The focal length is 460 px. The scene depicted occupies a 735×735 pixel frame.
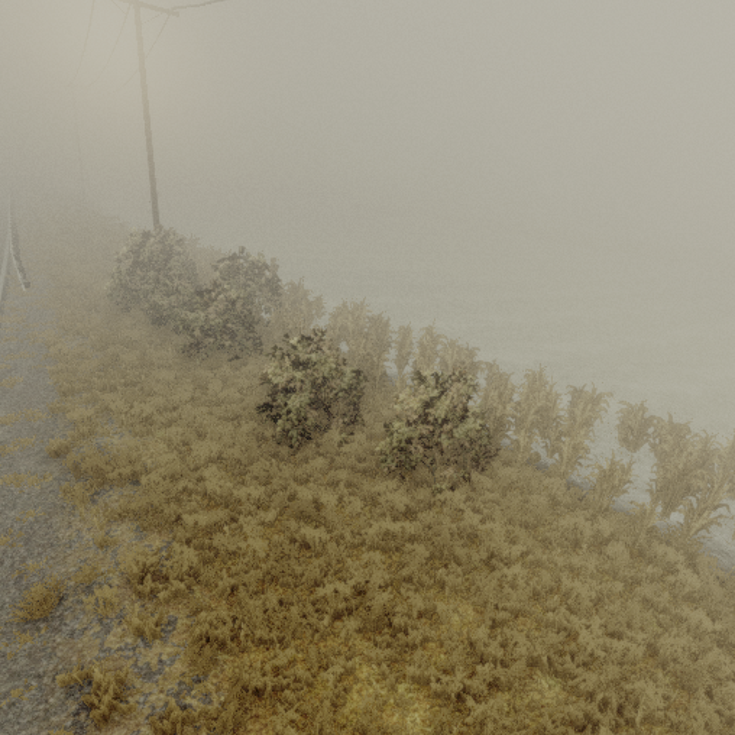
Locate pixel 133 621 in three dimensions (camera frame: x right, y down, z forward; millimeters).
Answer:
(-3614, 3966, 7259)

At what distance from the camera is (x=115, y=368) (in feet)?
55.2

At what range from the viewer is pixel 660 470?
436 inches

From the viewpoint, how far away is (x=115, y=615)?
7.64 m

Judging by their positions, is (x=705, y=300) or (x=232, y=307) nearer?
(x=232, y=307)

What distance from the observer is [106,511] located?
9.89 metres

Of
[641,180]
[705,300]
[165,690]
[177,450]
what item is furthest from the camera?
[641,180]

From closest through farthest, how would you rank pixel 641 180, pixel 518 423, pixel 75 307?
pixel 518 423, pixel 75 307, pixel 641 180

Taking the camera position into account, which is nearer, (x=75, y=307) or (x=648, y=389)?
(x=648, y=389)

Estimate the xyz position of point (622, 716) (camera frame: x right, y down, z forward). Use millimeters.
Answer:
(3851, 5271, 6330)

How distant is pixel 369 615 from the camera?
24.4ft

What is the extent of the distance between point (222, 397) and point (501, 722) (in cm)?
1139

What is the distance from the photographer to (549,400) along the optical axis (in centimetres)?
1384

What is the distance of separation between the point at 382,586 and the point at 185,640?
3380 millimetres

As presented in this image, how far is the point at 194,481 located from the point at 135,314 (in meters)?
13.1

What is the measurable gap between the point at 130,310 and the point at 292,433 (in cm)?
1350

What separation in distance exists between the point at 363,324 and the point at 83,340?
1107 cm

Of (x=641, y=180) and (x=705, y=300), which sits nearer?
(x=705, y=300)

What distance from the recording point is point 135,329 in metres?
19.1
